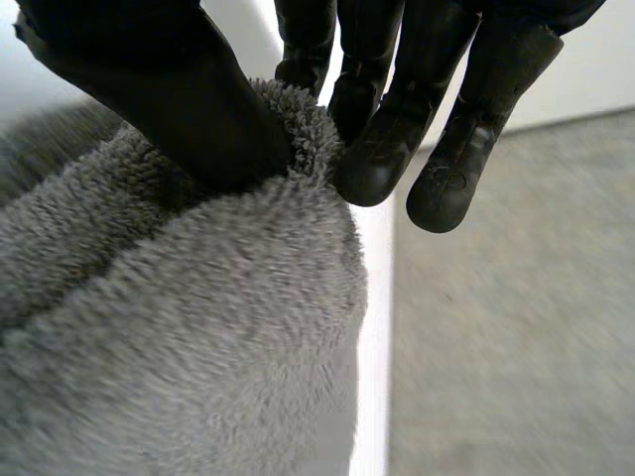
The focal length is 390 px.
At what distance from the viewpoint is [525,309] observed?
602 mm

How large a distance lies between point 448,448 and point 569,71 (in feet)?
2.153

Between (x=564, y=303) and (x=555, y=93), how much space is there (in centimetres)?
39.8

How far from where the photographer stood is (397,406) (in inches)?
23.59

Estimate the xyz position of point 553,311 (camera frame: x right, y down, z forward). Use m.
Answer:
(0.360, 0.116, 0.584)

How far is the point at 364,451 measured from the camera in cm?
50.2

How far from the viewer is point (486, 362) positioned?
0.582m

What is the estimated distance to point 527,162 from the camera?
29.36 inches

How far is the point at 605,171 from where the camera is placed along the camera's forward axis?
0.672m

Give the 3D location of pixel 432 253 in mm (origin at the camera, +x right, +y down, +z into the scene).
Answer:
(217, 34, 719)

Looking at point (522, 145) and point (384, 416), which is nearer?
point (384, 416)

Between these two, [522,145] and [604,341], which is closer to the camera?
[604,341]

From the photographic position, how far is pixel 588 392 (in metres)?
0.513

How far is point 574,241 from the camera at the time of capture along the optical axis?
0.628m

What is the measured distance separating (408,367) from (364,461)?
17.2cm

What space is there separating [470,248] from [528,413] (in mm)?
276

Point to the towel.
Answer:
(178,326)
